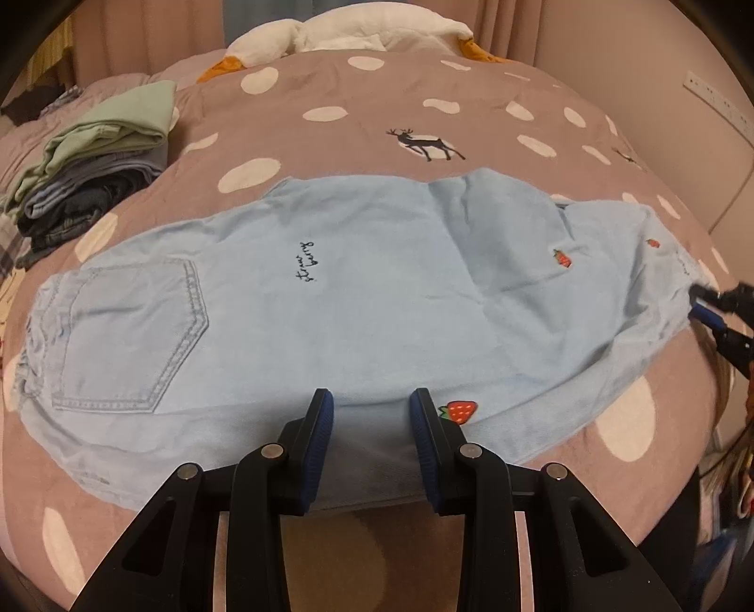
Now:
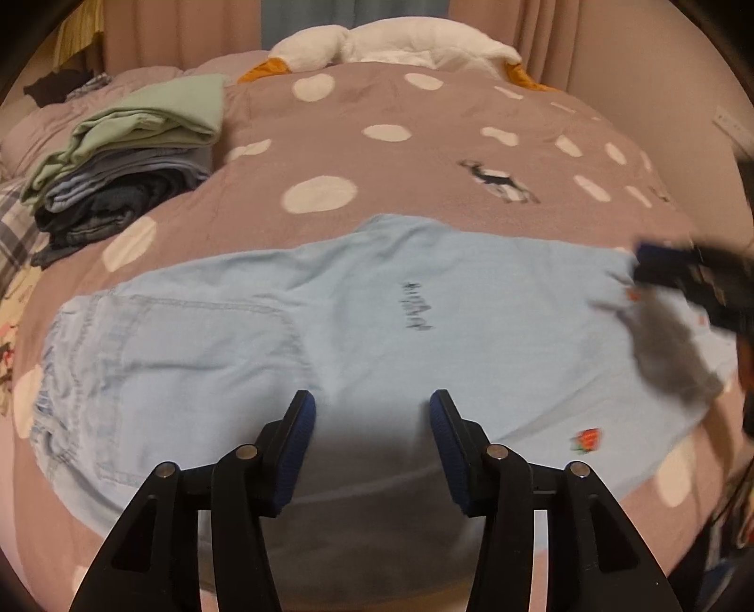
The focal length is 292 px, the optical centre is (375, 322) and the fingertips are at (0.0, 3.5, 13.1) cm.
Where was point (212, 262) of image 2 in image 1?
[145, 235]
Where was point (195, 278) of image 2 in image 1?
[133, 250]
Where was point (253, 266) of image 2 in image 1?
[175, 235]
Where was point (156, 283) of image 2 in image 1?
[106, 258]
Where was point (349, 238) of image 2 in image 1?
[253, 205]
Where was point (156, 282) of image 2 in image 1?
[106, 257]
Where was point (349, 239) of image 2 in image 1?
[253, 206]
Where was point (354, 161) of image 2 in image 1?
[287, 142]
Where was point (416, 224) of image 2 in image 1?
[312, 187]
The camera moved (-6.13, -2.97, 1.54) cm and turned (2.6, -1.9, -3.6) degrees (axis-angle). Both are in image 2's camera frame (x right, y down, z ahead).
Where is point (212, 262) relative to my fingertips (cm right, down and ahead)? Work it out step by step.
Match in image 1: (145, 235)
Lens distortion: too large to triangulate
Depth ≈ 14.9 cm
Right of the camera ≈ -9.6 cm
Down from the camera ≈ -3.5 cm
Offset = (right, down, depth) - fingertips = (-9.6, -3.5, 14.9) - (0.0, 3.5, 13.1) = (-9.6, -7.0, 1.8) cm
Between the fingers? no
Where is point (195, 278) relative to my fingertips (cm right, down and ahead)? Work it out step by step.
Match in image 1: (133, 250)
Lens distortion: too large to triangulate
Depth ≈ 14.4 cm
Right of the camera ≈ -10.4 cm
Down from the camera ≈ -2.5 cm
Offset = (right, down, depth) - fingertips = (-10.4, -2.5, 14.4) - (0.0, 3.5, 13.1) = (-10.4, -6.0, 1.3) cm
Between the fingers? no
